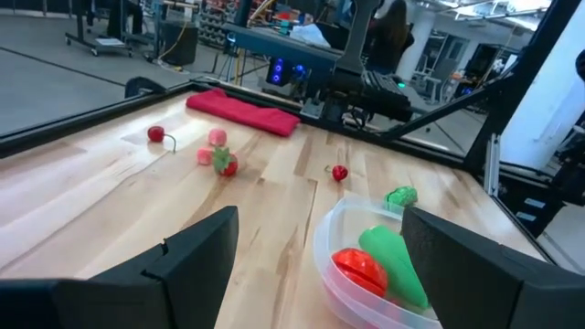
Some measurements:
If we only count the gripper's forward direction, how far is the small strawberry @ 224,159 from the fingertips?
13.1 inches

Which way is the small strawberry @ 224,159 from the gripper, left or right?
Left

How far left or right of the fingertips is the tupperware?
Right: 1.9 inches

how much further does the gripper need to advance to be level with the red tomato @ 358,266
4.8 inches

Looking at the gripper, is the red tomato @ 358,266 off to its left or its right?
Right

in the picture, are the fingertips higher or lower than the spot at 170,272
Higher

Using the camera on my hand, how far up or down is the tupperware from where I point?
Down: 5.4 inches

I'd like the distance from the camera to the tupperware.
9.5 inches

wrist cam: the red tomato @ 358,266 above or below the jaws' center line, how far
Down: 4.6 inches

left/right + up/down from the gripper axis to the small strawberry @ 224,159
Left: 4.7 inches; down: 3.4 inches

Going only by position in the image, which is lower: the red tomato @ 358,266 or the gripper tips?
The red tomato @ 358,266

